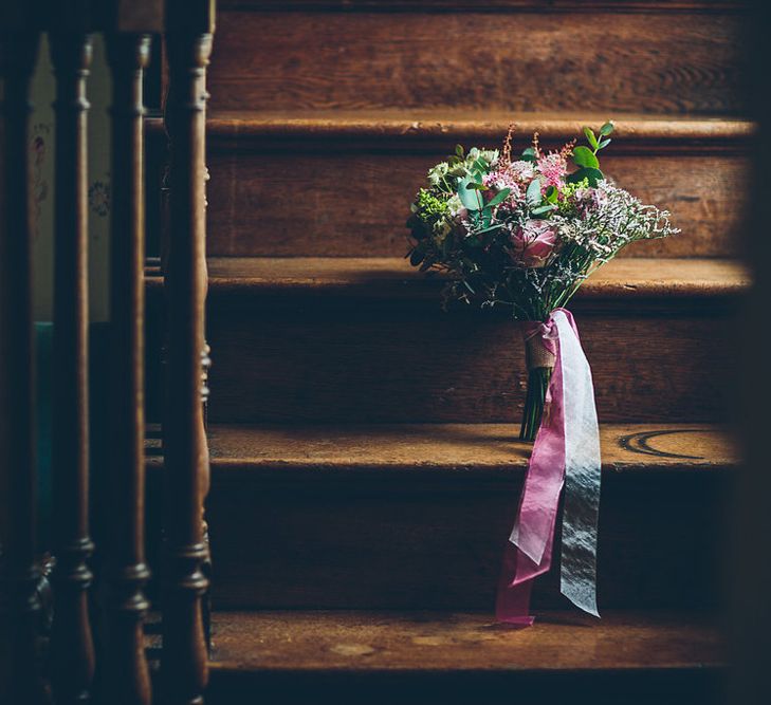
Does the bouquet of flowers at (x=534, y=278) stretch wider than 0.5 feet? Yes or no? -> Yes.
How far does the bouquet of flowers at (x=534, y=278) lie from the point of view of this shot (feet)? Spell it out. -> Six feet.
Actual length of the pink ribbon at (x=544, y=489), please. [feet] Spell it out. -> One foot.
